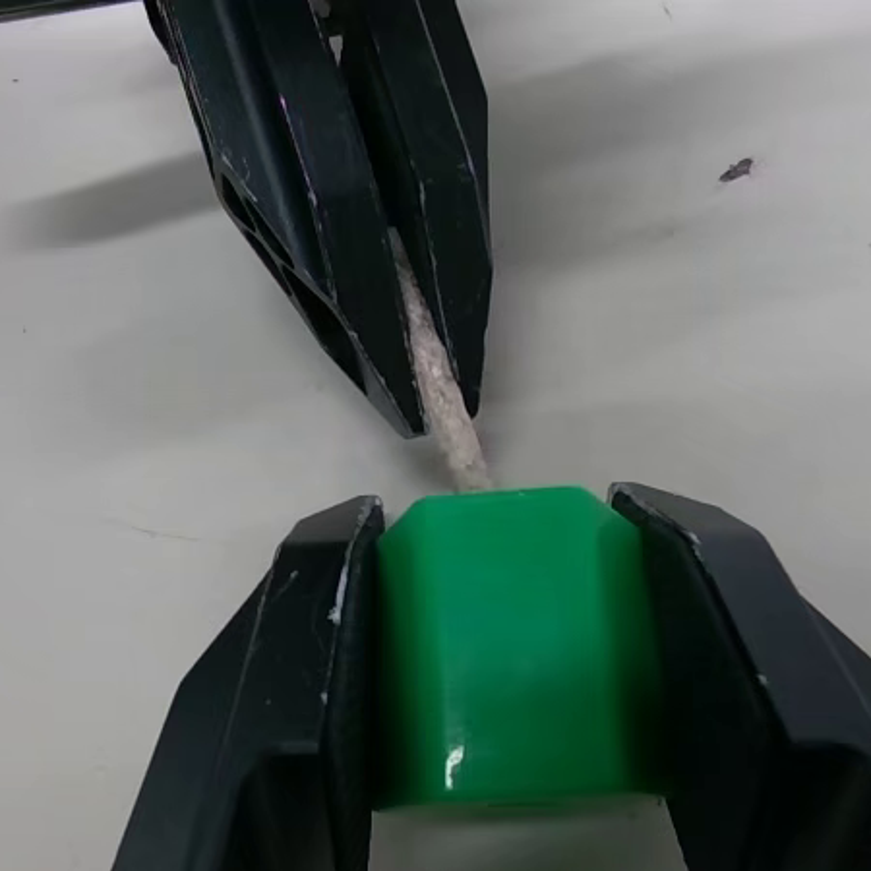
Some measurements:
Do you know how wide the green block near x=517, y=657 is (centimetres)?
2.7 centimetres.
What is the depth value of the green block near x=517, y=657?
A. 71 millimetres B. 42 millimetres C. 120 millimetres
A.
